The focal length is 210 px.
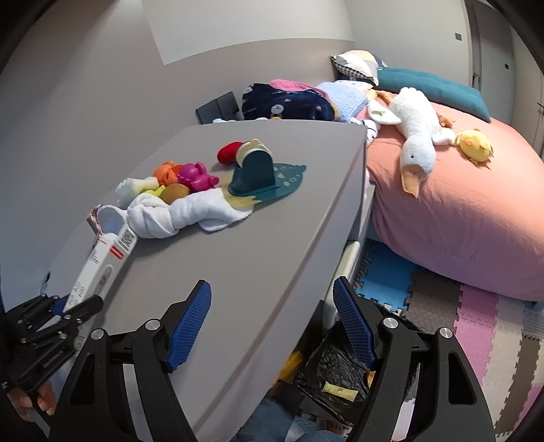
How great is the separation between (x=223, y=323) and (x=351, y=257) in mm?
429

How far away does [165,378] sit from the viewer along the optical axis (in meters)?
0.047

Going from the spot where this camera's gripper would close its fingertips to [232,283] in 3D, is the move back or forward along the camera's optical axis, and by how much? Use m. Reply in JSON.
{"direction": "forward", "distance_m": 0.038}

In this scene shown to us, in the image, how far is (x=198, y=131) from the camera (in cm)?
47.5

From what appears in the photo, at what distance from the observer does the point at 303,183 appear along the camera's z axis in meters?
0.233

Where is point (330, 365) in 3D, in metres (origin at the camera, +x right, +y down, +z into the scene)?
(0.220, 0.516, 0.644)

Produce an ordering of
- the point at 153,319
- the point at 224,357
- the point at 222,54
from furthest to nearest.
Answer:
the point at 222,54
the point at 224,357
the point at 153,319

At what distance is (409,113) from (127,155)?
105.8 cm

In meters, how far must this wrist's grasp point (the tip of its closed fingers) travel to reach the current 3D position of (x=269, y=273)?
0.038

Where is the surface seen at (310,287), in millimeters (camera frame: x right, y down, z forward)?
(43, 66, 224)

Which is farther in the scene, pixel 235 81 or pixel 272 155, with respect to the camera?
pixel 235 81

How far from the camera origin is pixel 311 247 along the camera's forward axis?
0.178 meters

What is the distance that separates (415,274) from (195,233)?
38.97 inches

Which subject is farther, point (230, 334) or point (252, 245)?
point (252, 245)

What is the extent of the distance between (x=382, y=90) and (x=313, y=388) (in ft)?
6.415

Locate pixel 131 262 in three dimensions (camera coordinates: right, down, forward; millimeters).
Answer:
(-172, 42, 211)

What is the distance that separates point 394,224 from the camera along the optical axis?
713mm

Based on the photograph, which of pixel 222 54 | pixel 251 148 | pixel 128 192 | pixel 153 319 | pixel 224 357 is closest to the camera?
pixel 153 319

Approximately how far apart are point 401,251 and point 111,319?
960mm

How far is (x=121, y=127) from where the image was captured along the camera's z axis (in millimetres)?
366

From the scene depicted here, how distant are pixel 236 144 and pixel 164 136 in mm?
341

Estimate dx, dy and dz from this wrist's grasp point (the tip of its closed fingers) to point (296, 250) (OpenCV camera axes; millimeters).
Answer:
(19, -18, 46)

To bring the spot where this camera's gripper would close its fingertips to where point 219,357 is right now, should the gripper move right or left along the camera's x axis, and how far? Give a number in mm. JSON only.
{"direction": "left", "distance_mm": 40}

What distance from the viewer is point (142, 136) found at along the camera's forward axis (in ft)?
1.398

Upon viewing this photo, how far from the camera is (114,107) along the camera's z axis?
12.89 inches

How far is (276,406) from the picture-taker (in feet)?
1.794
